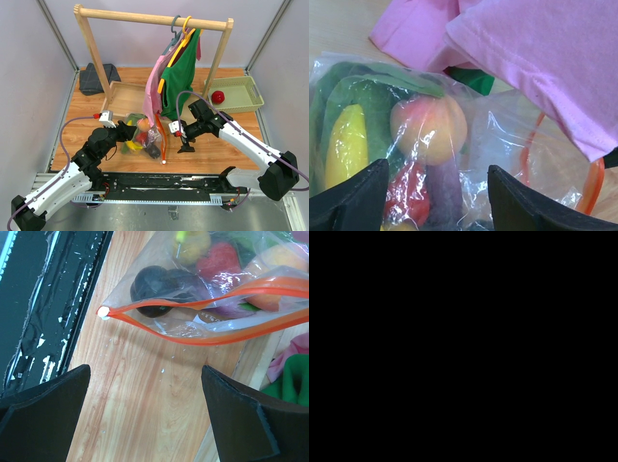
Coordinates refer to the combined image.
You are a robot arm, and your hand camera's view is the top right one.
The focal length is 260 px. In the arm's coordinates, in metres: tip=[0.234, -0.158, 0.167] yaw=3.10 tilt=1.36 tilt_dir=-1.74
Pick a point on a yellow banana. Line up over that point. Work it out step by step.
Yellow banana: pixel (347, 149)
Where the gripper would land: (363, 210)
Gap right in the image ≈ -0.041 m
Gap up in the image ≈ 0.024 m
Image right, in the arm's axes = (cos(yaw), sin(yaw)) = (cos(3.10), sin(3.10)) = (-0.999, 0.042)
Image up, in the arm's axes = (-sin(yaw), cos(yaw)) = (-0.042, -0.999)
Move = gap right * image right + gap up * image up = -0.041 * (-0.999, 0.042) + 0.024 * (-0.042, -0.999) = (0.040, -0.026) m
Goal = tip + move = (0.234, -0.158) + (0.040, -0.026) = (0.274, -0.184) m
Length of the move = sqrt(0.040^2 + (-0.026)^2) = 0.048 m
Already lined up (within 0.02 m)? 0.048 >= 0.02, so no
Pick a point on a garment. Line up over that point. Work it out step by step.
Garment: pixel (542, 47)
Where the gripper would land: (363, 210)
Gap right in the image ≈ 0.048 m
Gap up in the image ≈ 0.076 m
Image right, in the arm's axes = (cos(yaw), sin(yaw)) = (cos(3.10), sin(3.10)) = (-0.999, 0.042)
Image up, in the arm's axes = (-sin(yaw), cos(yaw)) = (-0.042, -0.999)
Move = gap right * image right + gap up * image up = 0.048 * (-0.999, 0.042) + 0.076 * (-0.042, -0.999) = (-0.051, -0.074) m
Goal = tip + move = (0.234, -0.158) + (-0.051, -0.074) = (0.183, -0.232) m
Length of the move = sqrt((-0.051)^2 + (-0.074)^2) = 0.090 m
Already lined up (within 0.02 m)? 0.090 >= 0.02, so no
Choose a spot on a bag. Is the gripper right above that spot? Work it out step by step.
Bag: pixel (502, 141)
Where the gripper would land: (363, 210)
Gap right in the image ≈ 0.080 m
Gap up in the image ≈ 0.048 m
Image right, in the arm's axes = (cos(yaw), sin(yaw)) = (cos(3.10), sin(3.10)) = (-0.999, 0.042)
Image up, in the arm's axes = (-sin(yaw), cos(yaw)) = (-0.042, -0.999)
Move = gap right * image right + gap up * image up = 0.080 * (-0.999, 0.042) + 0.048 * (-0.042, -0.999) = (-0.082, -0.045) m
Goal = tip + move = (0.234, -0.158) + (-0.082, -0.045) = (0.152, -0.203) m
Length of the move = sqrt((-0.082)^2 + (-0.045)^2) = 0.094 m
Lined up (within 0.02 m)? 0.094 >= 0.02, so no
